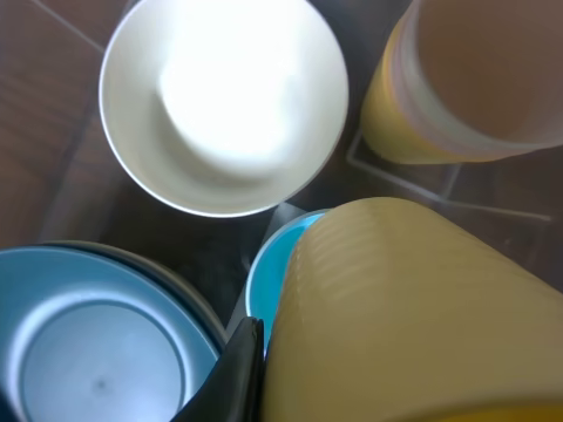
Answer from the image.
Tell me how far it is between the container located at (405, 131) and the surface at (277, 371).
About 13.0 cm.

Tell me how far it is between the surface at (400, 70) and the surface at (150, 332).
About 18.5 cm.

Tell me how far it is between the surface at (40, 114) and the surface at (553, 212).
About 35.3 cm.

